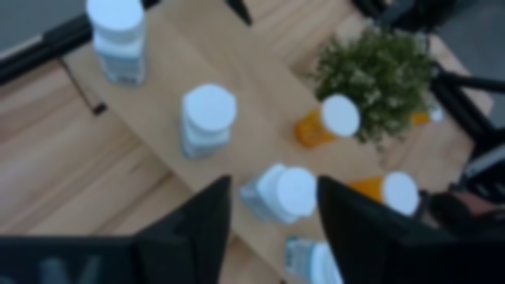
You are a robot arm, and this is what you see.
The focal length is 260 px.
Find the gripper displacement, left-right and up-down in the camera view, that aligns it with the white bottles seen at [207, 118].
Left: 4.7 cm, then up: 0.6 cm

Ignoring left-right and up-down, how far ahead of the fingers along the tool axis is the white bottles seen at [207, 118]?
9.8 cm

